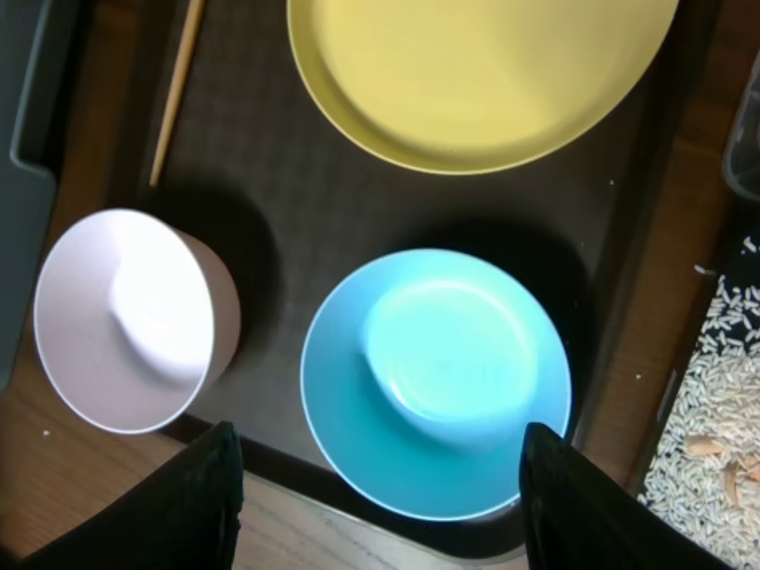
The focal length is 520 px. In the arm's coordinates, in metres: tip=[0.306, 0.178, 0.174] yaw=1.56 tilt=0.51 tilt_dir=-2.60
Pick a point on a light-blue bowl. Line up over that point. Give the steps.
Light-blue bowl: at (434, 363)
Spot straight below the gripper: (474, 349)
Offset right in the picture ≈ -0.020 m
Offset up in the picture ≈ -0.008 m
Picture right, in the arm's axes = (cos(yaw), sin(yaw)) = (cos(1.56), sin(1.56)) = (0.011, 1.000)
Picture up, in the arm's axes = (-sin(yaw), cos(yaw)) = (-1.000, 0.011)
Move = offset right × picture right + offset up × picture up = -0.020 × (0.011, 1.000) + (-0.008) × (-1.000, 0.011) = (0.008, -0.020) m
Target = tip + move = (0.306, 0.178) + (0.008, -0.020) = (0.314, 0.158) m
Distance to move = √(0.008² + (-0.020)²) = 0.022 m
Lined up already (within 0.02 m)? 0.022 ≥ 0.02, so no
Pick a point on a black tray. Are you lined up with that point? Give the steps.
Black tray: at (294, 203)
Spot straight below the gripper: (474, 349)
Offset right in the picture ≈ -0.101 m
Offset up in the picture ≈ 0.078 m
Picture right, in the arm's axes = (cos(yaw), sin(yaw)) = (cos(1.56), sin(1.56)) = (0.011, 1.000)
Picture up, in the arm's axes = (-sin(yaw), cos(yaw)) = (-1.000, 0.011)
Move = offset right × picture right + offset up × picture up = -0.101 × (0.011, 1.000) + 0.078 × (-1.000, 0.011) = (-0.079, -0.100) m
Target = tip + move = (0.306, 0.178) + (-0.079, -0.100) = (0.227, 0.078) m
Distance to move = √((-0.079)² + (-0.100)²) = 0.127 m
Lined up (within 0.02 m)? 0.127 ≥ 0.02, so no
